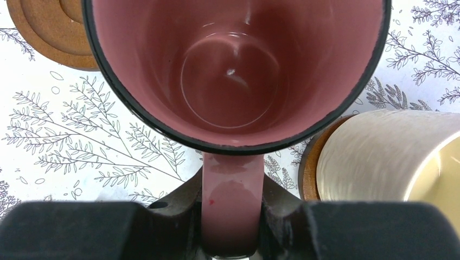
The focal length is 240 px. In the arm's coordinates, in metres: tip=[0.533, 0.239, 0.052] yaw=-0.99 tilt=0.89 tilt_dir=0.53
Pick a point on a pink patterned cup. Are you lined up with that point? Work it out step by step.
Pink patterned cup: pixel (237, 73)
Spot straight below the gripper: (230, 161)
Gap right in the picture ≈ 0.006 m
Gap up in the picture ≈ 0.063 m
Picture right, in the arm's axes = (cos(yaw), sin(yaw)) = (cos(-0.99), sin(-0.99)) = (0.549, -0.836)
Picture up, in the arm's axes = (-sin(yaw), cos(yaw)) = (0.836, 0.549)
Move = gap right · picture right + gap up · picture up = 0.006 · (0.549, -0.836) + 0.063 · (0.836, 0.549) = (0.056, 0.030) m
Goal = tip + move = (0.533, 0.239) + (0.056, 0.030) = (0.589, 0.269) m
Length of the move = √(0.056² + 0.030²) = 0.064 m
Lined up (within 0.02 m)? 0.064 ≥ 0.02, so no
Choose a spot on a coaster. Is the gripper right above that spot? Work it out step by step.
Coaster: pixel (46, 19)
Spot straight below the gripper: (230, 161)
Gap right in the picture ≈ -0.134 m
Gap up in the picture ≈ 0.105 m
Picture right, in the arm's axes = (cos(yaw), sin(yaw)) = (cos(-0.99), sin(-0.99)) = (0.549, -0.836)
Picture up, in the arm's axes = (-sin(yaw), cos(yaw)) = (0.836, 0.549)
Move = gap right · picture right + gap up · picture up = -0.134 · (0.549, -0.836) + 0.105 · (0.836, 0.549) = (0.014, 0.170) m
Goal = tip + move = (0.533, 0.239) + (0.014, 0.170) = (0.547, 0.409) m
Length of the move = √(0.014² + 0.170²) = 0.171 m
Lined up (within 0.02 m)? 0.171 ≥ 0.02, so no
